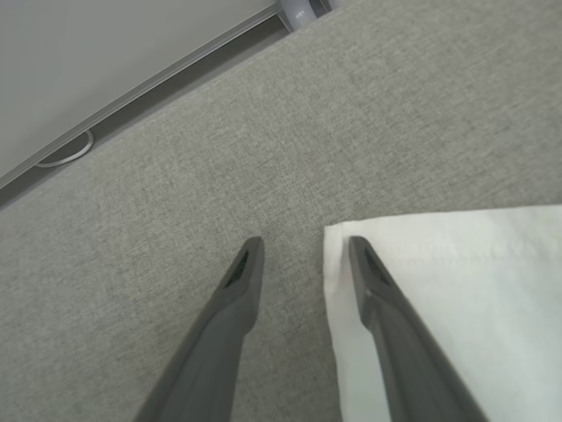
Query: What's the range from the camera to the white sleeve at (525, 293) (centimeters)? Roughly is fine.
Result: 8
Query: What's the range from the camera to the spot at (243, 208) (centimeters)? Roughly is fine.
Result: 11
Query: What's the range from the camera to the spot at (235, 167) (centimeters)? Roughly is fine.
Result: 12
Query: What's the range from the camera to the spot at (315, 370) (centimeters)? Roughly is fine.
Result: 10
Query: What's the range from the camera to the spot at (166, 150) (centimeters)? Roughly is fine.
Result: 13
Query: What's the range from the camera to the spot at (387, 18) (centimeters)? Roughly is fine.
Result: 12
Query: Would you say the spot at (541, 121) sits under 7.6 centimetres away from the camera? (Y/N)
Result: N
